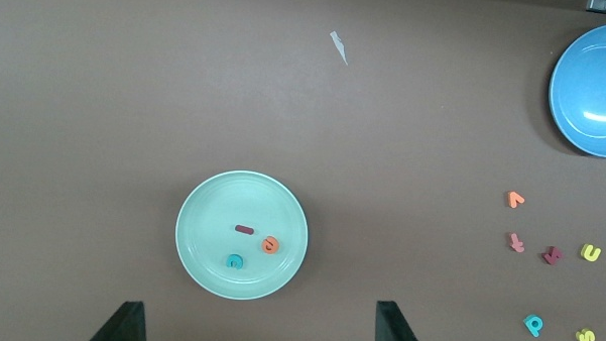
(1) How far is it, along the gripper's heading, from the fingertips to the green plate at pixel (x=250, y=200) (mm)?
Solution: 433 millimeters
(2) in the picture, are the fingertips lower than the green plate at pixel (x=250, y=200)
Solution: yes
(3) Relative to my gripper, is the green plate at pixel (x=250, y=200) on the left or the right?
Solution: left
